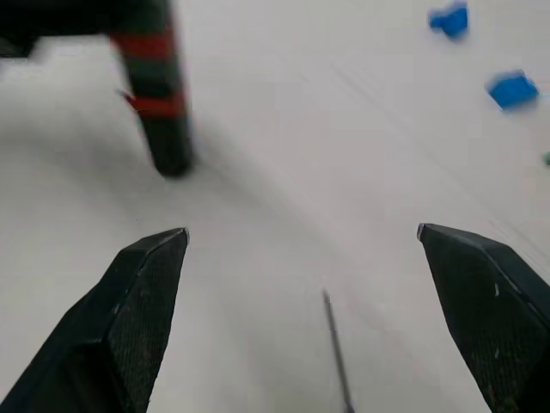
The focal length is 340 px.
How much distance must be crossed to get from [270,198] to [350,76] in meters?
0.174

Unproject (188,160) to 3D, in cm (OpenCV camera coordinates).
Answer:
(-6.2, -3.5, 25.6)

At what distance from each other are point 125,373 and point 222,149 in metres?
0.235

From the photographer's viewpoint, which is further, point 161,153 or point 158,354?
point 161,153

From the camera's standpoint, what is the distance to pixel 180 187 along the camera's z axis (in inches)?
10.27

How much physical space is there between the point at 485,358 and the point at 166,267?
0.243 ft

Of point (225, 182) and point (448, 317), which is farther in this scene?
point (225, 182)

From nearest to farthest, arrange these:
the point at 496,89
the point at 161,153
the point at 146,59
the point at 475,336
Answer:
the point at 475,336 < the point at 146,59 < the point at 161,153 < the point at 496,89

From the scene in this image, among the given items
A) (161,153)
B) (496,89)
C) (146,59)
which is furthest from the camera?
(496,89)

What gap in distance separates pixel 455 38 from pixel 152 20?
15.68 inches

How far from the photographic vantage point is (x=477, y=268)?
7.4cm

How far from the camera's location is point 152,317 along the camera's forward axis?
73 mm

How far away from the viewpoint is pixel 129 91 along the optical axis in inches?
7.21

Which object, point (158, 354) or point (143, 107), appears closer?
point (158, 354)

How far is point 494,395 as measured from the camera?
0.219 ft

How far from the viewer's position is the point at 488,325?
0.226 feet

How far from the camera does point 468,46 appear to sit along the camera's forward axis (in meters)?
0.401

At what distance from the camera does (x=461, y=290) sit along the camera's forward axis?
79mm

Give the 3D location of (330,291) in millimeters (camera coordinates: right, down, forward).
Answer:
(38, 54, 218)

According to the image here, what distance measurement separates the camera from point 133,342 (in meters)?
0.064

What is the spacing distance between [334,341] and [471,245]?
14.3 centimetres

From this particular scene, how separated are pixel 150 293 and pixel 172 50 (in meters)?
0.136

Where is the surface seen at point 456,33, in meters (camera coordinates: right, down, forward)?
(0.222, -0.208, 0.400)
